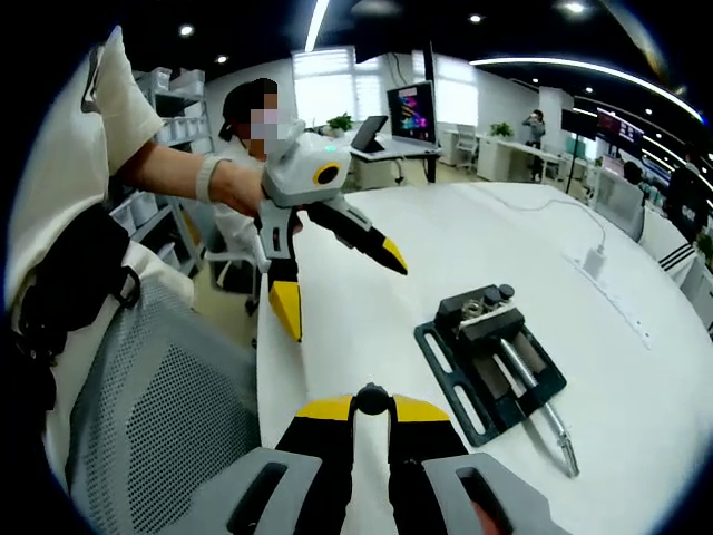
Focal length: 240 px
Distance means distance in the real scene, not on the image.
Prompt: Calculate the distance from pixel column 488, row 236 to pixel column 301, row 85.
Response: 446.4 cm.

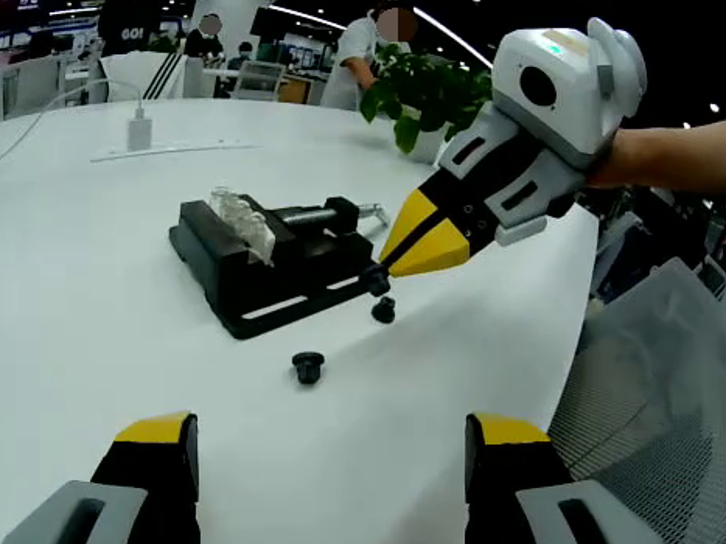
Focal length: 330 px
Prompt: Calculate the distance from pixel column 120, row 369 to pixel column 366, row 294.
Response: 19.1 cm.

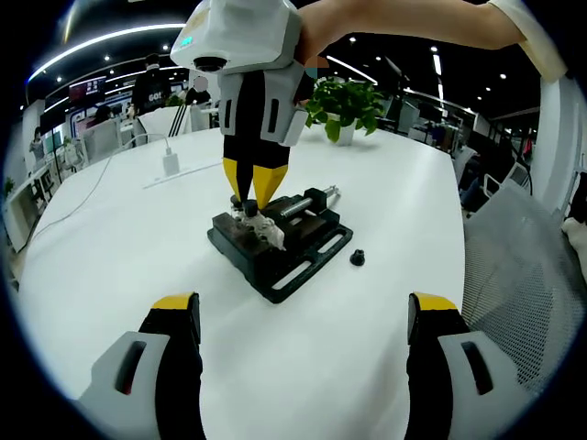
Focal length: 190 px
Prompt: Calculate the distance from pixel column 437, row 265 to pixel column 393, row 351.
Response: 15.6 cm.

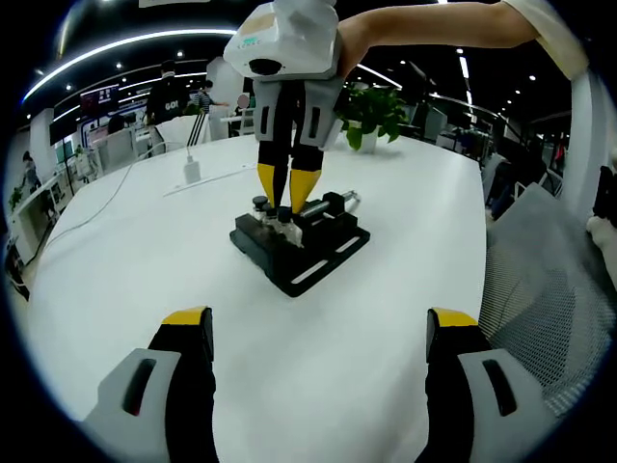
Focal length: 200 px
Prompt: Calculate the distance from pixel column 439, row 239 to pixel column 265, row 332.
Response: 29.1 cm.

